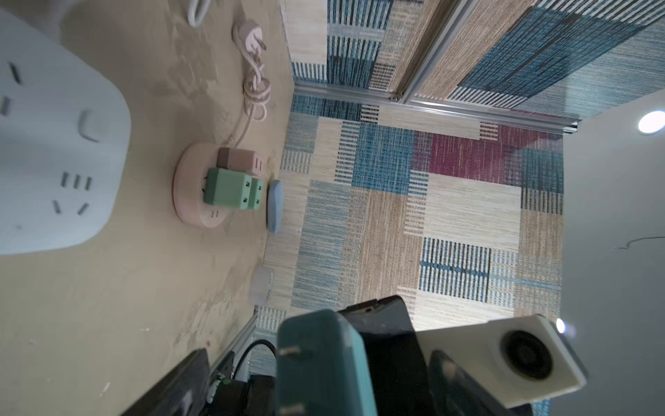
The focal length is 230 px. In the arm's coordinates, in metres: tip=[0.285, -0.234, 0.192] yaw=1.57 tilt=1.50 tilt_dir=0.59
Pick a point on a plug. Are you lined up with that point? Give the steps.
Plug: pixel (319, 363)
Where the gripper would land, going straight down: (317, 335)
Offset right in the picture ≈ -0.002 m
Offset up in the picture ≈ 0.016 m, after correcting for the viewing angle (in raw pixels, the point is below the landing spot)
Picture right, in the arm's axes = (cos(yaw), sin(yaw)) = (cos(1.57), sin(1.57)) = (0.001, 1.000)
Picture up, in the arm's axes = (-sin(yaw), cos(yaw)) = (-1.000, 0.001)
Move = offset right × picture right + offset up × picture up = -0.002 × (0.001, 1.000) + 0.016 × (-1.000, 0.001) = (-0.016, -0.002) m
New position = tip + move = (0.285, -0.234) + (-0.016, -0.002) = (0.269, -0.236) m
Distance to move = √((-0.016)² + (-0.002)²) = 0.016 m
Lined up (within 0.02 m)? 0.016 < 0.02, so yes
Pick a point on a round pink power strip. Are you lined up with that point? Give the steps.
Round pink power strip: pixel (202, 188)
Where the gripper would land, going straight down: (317, 335)
Offset right in the picture ≈ 0.070 m, after correcting for the viewing angle (in raw pixels, the point is left of the landing spot)
Offset up in the picture ≈ -0.163 m, after correcting for the viewing angle (in raw pixels, the point is above the landing spot)
Picture right, in the arm's axes = (cos(yaw), sin(yaw)) = (cos(1.57), sin(1.57)) = (0.001, 1.000)
Picture up, in the arm's axes = (-sin(yaw), cos(yaw)) = (-1.000, 0.001)
Move = offset right × picture right + offset up × picture up = 0.070 × (0.001, 1.000) + (-0.163) × (-1.000, 0.001) = (0.163, 0.070) m
New position = tip + move = (0.285, -0.234) + (0.163, 0.070) = (0.448, -0.164) m
Distance to move = √(0.163² + 0.070²) = 0.177 m
Lined up (within 0.02 m)? 0.177 ≥ 0.02, so no
